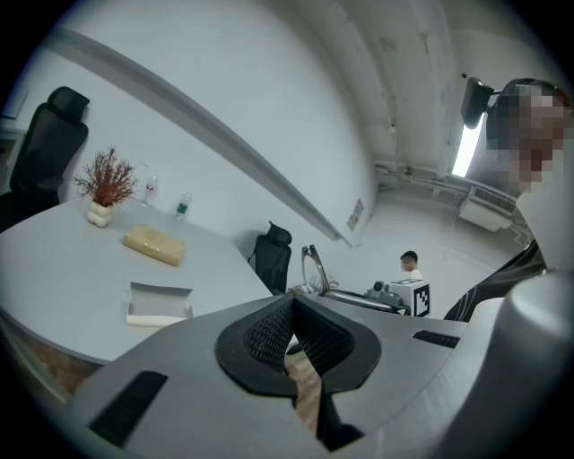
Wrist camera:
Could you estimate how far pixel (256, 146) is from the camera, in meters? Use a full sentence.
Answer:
Pixel (256, 146) is at a depth of 0.91 meters.
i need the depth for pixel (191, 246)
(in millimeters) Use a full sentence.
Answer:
Pixel (191, 246) has a depth from the camera of 625 millimeters.
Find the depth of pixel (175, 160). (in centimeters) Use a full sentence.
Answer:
From the viewpoint of this photo, pixel (175, 160) is 71 centimeters away.
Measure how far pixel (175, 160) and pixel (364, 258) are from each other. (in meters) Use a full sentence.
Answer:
The Euclidean distance from pixel (175, 160) to pixel (364, 258) measures 3.17 meters.
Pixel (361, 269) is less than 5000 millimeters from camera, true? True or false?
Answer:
true
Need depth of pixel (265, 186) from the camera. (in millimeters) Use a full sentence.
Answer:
From the viewpoint of this photo, pixel (265, 186) is 1234 millimeters away.
